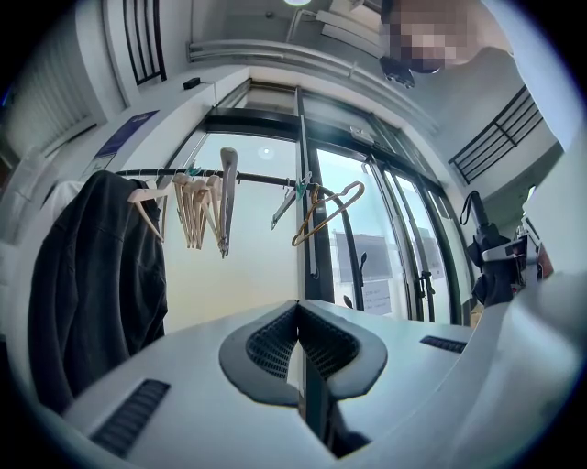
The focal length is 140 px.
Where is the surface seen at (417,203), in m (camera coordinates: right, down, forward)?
(1.381, -0.328, 1.222)

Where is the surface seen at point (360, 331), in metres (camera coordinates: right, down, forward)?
(0.036, 0.052, 0.060)

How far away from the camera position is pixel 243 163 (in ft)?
3.03

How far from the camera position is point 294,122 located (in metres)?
1.07

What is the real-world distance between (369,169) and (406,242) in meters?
0.79

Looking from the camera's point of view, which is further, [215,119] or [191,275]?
[215,119]

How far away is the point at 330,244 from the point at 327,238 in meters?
0.04

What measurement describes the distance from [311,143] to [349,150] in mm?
413

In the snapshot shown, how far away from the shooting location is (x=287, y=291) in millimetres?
639

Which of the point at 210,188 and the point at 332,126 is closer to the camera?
the point at 210,188

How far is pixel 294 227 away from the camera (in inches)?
30.66

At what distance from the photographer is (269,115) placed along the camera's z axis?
1029 mm

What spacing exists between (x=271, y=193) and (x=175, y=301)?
78.0 centimetres

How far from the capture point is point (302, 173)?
2.753ft

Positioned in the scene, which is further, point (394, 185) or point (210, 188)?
point (394, 185)

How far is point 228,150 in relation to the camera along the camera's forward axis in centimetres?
16.0

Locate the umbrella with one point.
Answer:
(491, 260)

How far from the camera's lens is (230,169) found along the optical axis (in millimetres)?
199
